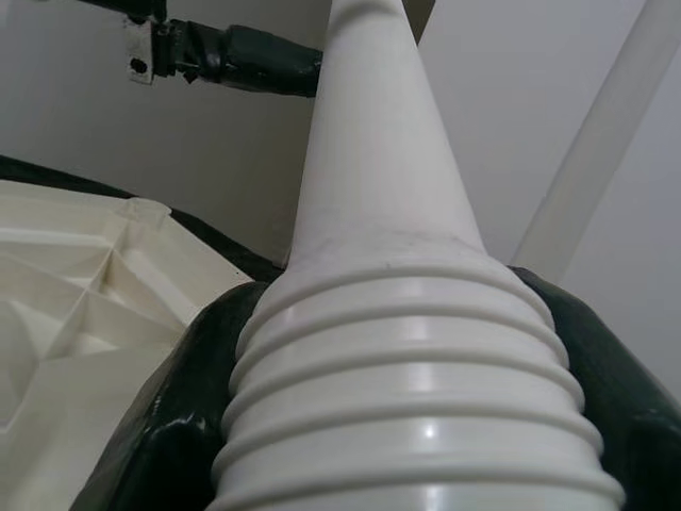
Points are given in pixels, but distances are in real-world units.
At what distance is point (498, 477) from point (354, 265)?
3.1 centimetres

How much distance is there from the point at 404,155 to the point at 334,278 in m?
0.026

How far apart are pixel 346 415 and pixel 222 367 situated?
2.1cm

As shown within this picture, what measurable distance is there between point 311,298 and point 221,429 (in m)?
0.023

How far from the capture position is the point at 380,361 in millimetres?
55

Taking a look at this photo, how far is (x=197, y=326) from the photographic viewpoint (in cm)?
7.0

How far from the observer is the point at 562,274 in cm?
56.0

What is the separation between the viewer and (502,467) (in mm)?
51

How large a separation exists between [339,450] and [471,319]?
2.4 cm

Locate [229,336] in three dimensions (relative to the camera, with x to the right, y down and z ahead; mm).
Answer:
(-18, 14, 67)

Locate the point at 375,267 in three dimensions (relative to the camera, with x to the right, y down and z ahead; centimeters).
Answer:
(0.4, 0.3, 5.7)

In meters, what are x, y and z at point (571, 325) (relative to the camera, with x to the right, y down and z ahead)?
(0.036, 0.012, 0.067)

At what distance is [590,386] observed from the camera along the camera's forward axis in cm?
6.2

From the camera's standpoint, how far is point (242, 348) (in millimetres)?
64

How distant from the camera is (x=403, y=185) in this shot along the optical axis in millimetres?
67

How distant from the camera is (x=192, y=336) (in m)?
0.068

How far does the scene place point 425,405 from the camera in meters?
0.053
